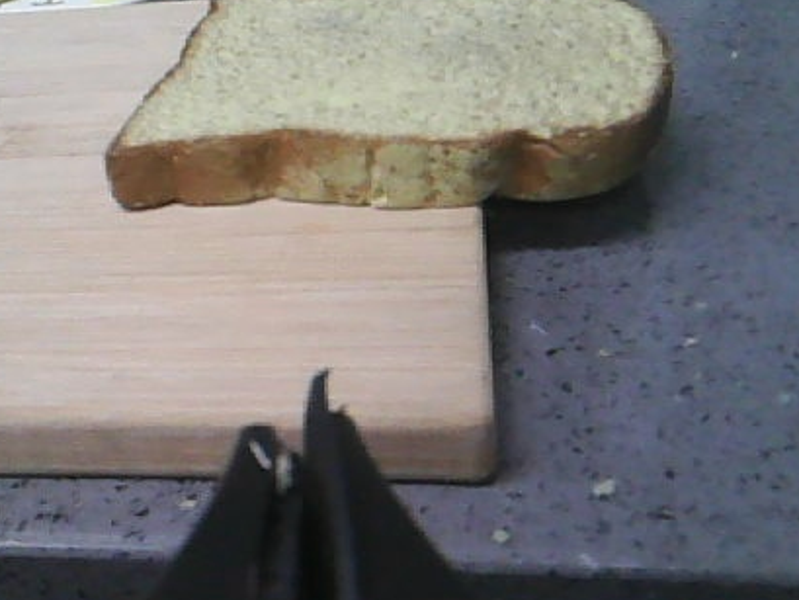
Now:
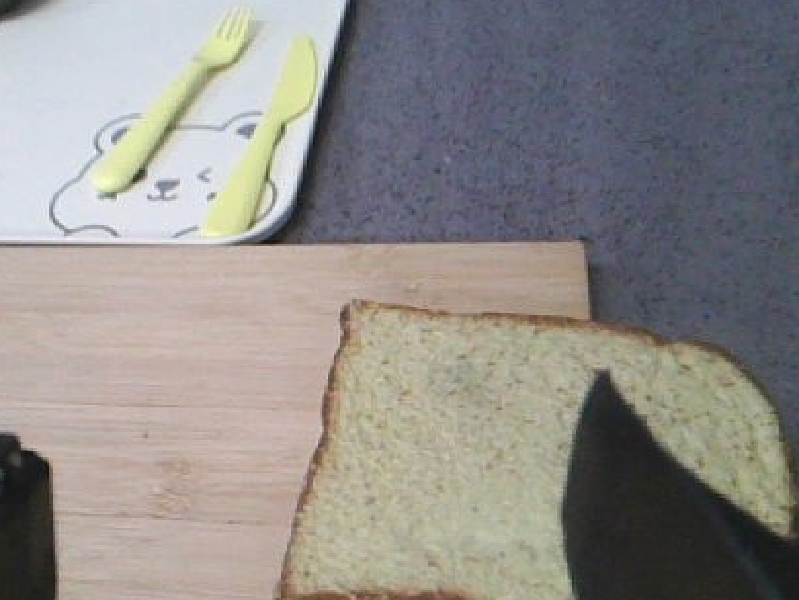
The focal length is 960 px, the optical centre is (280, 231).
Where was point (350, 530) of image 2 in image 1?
[195, 108]
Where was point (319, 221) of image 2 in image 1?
hidden
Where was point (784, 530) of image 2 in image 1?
[655, 75]
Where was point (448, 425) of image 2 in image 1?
[312, 50]
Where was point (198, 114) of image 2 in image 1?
out of view
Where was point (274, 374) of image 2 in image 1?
[139, 68]
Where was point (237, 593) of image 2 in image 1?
[69, 196]
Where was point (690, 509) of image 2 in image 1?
on the gripper
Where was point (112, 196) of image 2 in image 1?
out of view
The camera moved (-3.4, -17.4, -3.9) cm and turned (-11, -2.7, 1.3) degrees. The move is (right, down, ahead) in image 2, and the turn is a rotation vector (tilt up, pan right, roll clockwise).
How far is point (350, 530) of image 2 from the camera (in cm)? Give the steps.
Same point in image 1: (195, 108)
Lens distortion: small
Corrected for the turn = (195, 108) rotated by (11, 2.7, -1.3) degrees = (233, -84)
Shift in y = -84 - 530 = -614 px
Pixels from centre = -84 - 231 = -315 px
Depth = (focal length * move down - pixels from centre * move ahead) / shift = (960 * (-17.4) - (-315) * (-3.9)) / (-614) = (-16704 - 1228.5) / (-614) = -17932.5 / (-614) = 29.2 cm
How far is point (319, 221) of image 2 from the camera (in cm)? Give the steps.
Same point in image 1: hidden, so can't triangulate
Depth ~ 44.0 cm
